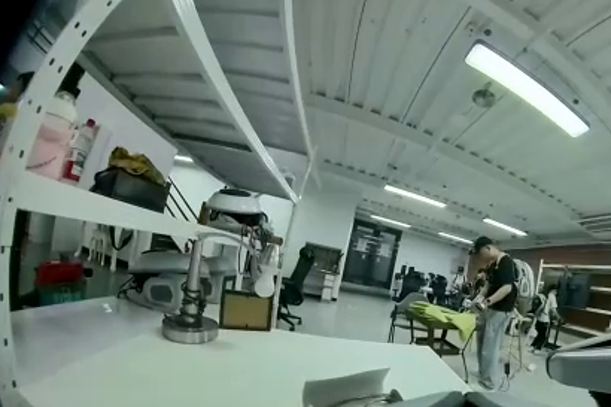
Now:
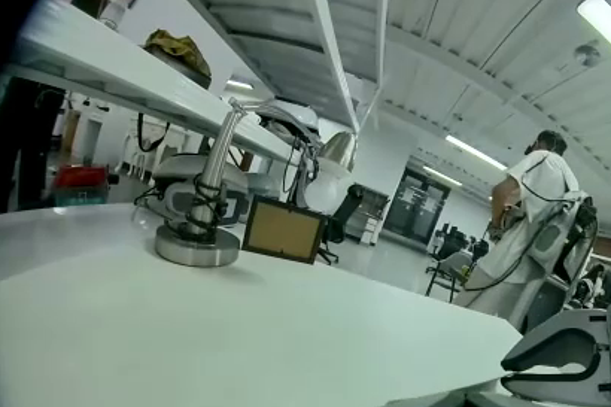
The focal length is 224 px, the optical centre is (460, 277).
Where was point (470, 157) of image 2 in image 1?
[411, 200]
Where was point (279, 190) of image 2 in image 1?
[235, 269]
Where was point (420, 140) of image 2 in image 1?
[363, 192]
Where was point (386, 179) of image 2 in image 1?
[337, 234]
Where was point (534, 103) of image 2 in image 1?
[455, 144]
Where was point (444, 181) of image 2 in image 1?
[394, 225]
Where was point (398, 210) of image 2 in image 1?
[355, 261]
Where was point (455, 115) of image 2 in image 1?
[389, 165]
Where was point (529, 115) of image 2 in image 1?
[453, 156]
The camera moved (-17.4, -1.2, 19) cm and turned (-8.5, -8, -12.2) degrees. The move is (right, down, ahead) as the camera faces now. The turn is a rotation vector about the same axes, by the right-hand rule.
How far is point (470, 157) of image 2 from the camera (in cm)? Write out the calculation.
Same point in image 1: (411, 200)
Lens distortion: too large to triangulate
Depth by eye ≈ 414.8 cm
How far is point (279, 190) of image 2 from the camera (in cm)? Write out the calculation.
Same point in image 1: (235, 269)
Lens distortion: too large to triangulate
Depth by eye ≈ 98.6 cm
